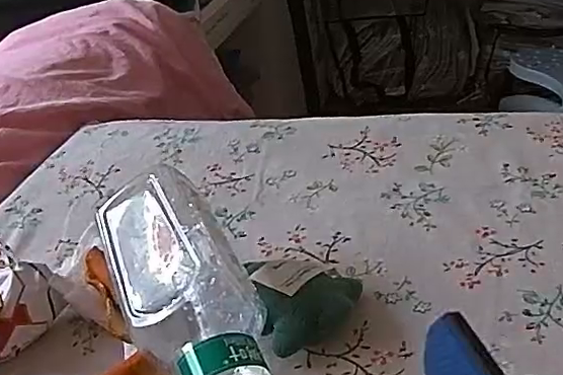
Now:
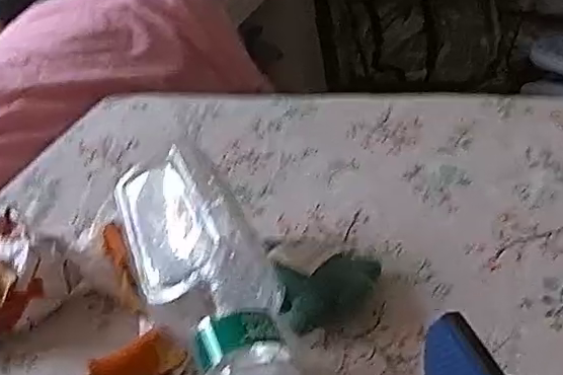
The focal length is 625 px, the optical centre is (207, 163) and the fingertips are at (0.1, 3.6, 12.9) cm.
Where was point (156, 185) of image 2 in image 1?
[137, 211]
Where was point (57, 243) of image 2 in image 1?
[40, 270]
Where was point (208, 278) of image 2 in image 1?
[191, 301]
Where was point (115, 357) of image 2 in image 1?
out of view
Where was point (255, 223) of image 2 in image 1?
[236, 246]
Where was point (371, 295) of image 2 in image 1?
[351, 315]
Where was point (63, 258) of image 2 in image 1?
[47, 285]
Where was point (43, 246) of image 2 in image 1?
[26, 273]
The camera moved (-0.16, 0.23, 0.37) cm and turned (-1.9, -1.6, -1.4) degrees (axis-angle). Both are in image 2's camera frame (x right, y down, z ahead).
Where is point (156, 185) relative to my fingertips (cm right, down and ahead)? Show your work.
Same point in image 1: (137, 211)
Lens distortion: small
Without the rotation = (137, 211) rotated by (1.9, 1.6, 1.4) degrees = (154, 189)
Parallax in y = 189 - 185 = 4 px, too small to triangulate
Depth ≈ 31.4 cm
Right of the camera = (x - centre x) · depth / focal length = (156 - 207) · 31.4 / 625 = -2.6 cm
Down from the camera = (y - centre y) · depth / focal length = (185 - 163) · 31.4 / 625 = 1.1 cm
Offset = (right, down, depth) - fingertips = (-2.6, 1.1, 31.4) - (0.1, 3.6, 12.9) = (-2.7, -2.5, 18.5) cm
Is that point where the fingertips would close? no
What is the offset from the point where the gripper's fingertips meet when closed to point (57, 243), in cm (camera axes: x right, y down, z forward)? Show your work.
Same point in image 1: (40, 270)
Lens distortion: small
Without the rotation = (40, 270) rotated by (1.9, 1.6, 1.4) degrees = (57, 244)
Parallax in y = 244 - 243 = 1 px, too small to triangulate
Depth ≈ 34.9 cm
Right of the camera ≈ -8.6 cm
Down from the camera ≈ 4.6 cm
Offset = (right, down, depth) - fingertips = (-8.6, 4.6, 34.9) - (0.1, 3.6, 12.9) = (-8.7, 1.0, 22.0) cm
Is that point where the fingertips would close? no
